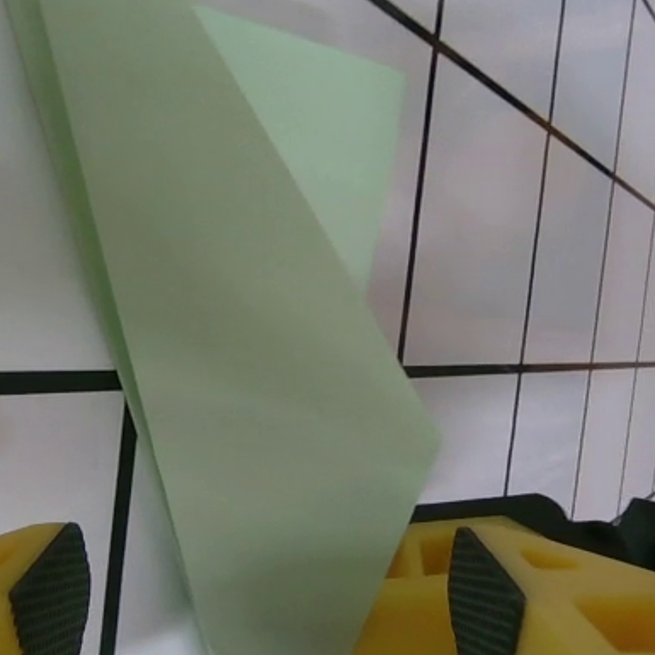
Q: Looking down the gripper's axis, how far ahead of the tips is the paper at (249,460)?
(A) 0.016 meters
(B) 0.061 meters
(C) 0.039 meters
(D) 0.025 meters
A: C
